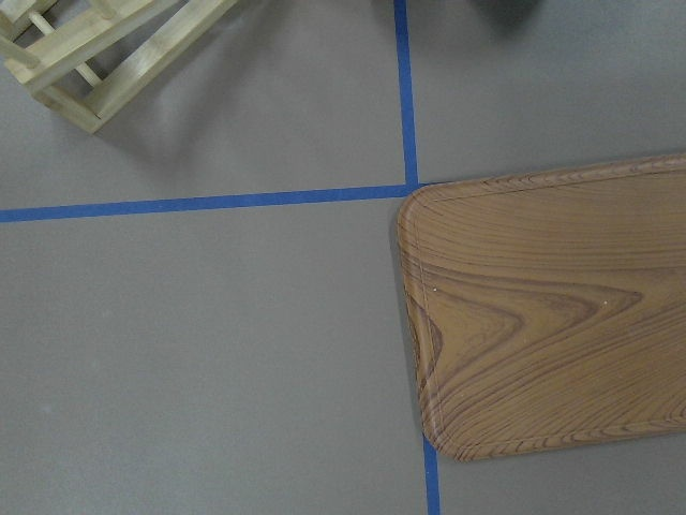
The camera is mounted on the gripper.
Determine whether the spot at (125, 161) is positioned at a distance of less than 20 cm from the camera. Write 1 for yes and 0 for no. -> 0
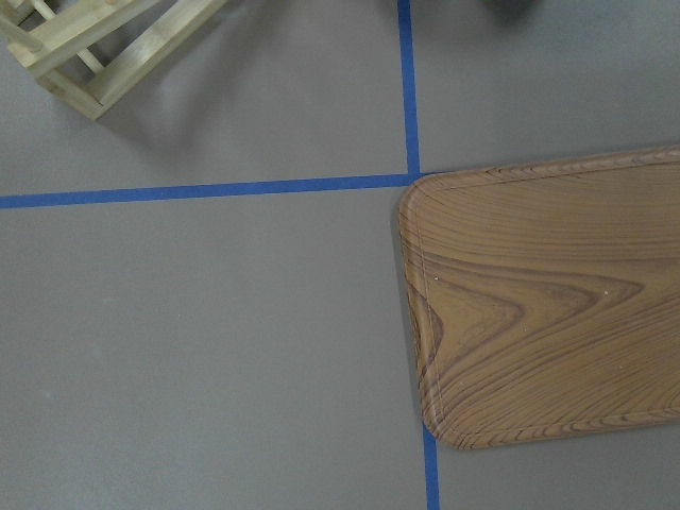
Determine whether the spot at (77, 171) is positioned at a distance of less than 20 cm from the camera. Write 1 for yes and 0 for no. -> 0
